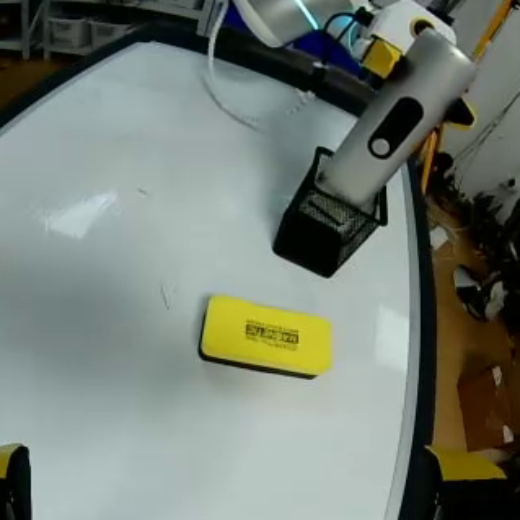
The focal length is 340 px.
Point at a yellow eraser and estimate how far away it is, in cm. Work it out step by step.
Position in the image: (250, 336)
Endpoints: (205, 325), (331, 351)
Size in pixels = sqrt((331 - 205)^2 + (351 - 325)^2) = 129 px
Real size ≈ 10.8 cm
Distance = focal length * real size / size in pixels = 340 * 10.8 / 129 = 28.5 cm
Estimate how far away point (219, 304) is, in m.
0.28
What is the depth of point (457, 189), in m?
2.10
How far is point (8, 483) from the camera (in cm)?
6.4
